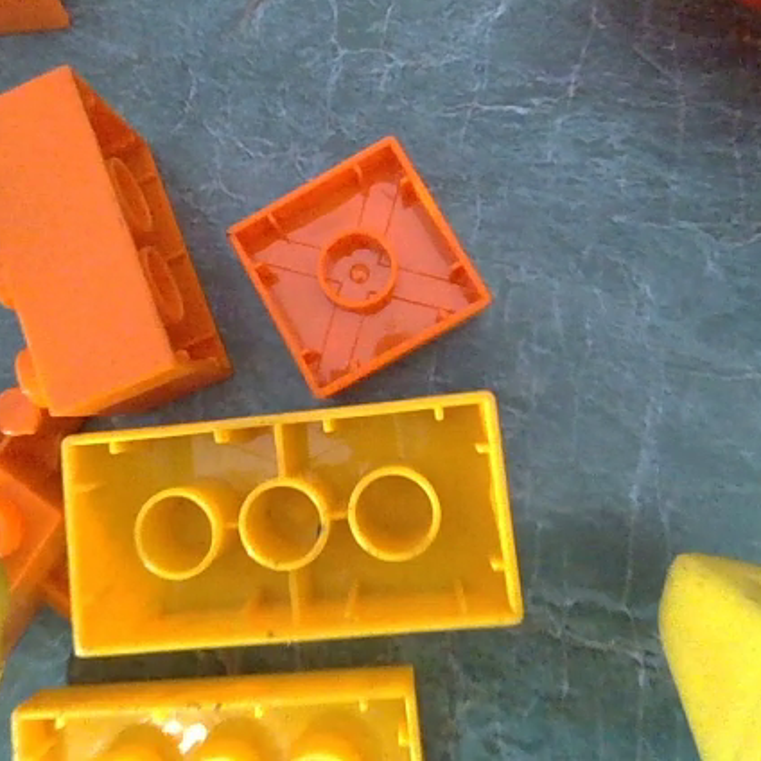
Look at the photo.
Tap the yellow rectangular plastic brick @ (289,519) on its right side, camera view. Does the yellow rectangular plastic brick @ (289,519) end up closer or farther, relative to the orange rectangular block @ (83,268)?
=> closer
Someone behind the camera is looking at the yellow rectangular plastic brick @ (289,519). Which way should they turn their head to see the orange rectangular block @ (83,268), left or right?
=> left
